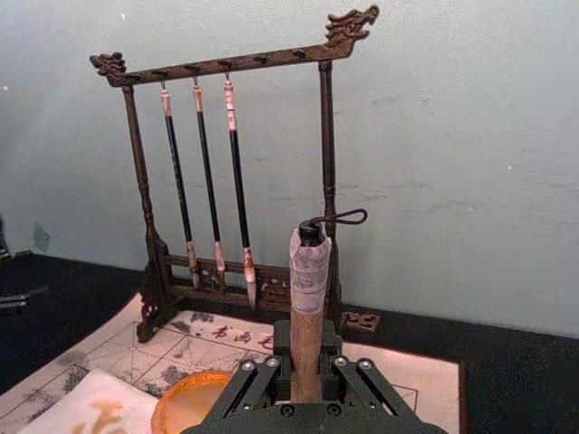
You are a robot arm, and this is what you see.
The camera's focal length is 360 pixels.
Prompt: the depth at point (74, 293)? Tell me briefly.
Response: 63.9 cm, roughly.

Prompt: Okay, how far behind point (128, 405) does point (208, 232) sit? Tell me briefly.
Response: Depth difference is 23.4 cm.

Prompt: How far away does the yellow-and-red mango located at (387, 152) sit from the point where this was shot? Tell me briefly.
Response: I can't find the yellow-and-red mango in this picture.

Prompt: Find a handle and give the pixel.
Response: (308, 299)

